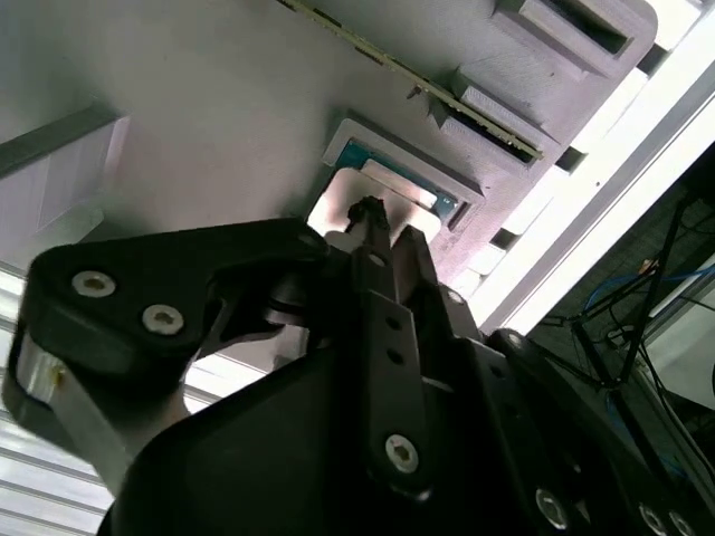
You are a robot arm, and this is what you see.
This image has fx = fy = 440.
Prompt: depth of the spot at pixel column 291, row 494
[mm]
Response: 60 mm

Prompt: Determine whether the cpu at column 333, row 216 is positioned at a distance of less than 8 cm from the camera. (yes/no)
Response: no

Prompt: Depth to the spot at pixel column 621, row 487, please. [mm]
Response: 80 mm

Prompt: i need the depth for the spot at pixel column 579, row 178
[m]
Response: 0.170 m

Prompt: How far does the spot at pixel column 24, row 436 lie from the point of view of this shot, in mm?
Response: 274 mm

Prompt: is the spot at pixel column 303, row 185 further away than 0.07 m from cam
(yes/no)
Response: yes

